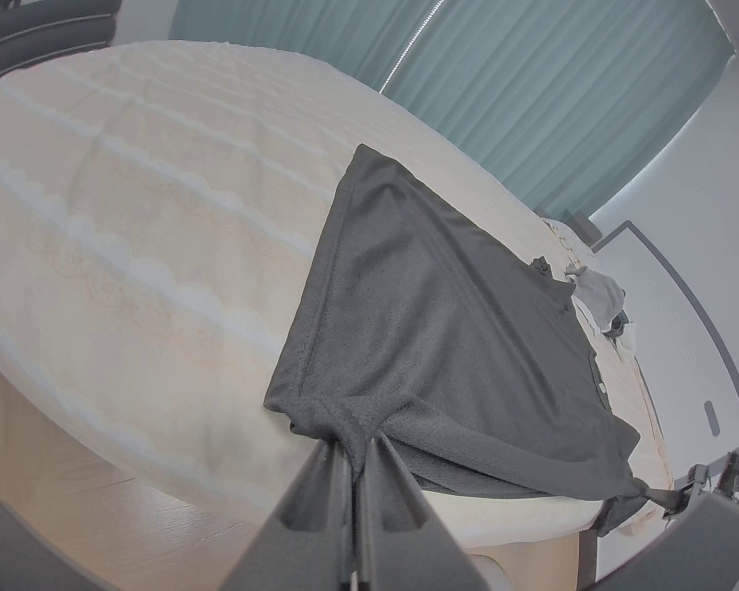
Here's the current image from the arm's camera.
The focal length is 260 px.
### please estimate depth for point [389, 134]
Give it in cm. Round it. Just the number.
51

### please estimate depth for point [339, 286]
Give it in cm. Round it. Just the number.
16

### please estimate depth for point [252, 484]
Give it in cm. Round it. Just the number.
9

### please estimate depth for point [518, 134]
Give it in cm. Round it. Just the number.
131

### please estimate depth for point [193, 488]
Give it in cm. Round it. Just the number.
7

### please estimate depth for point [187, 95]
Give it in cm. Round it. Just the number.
21

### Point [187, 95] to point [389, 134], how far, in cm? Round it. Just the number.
41

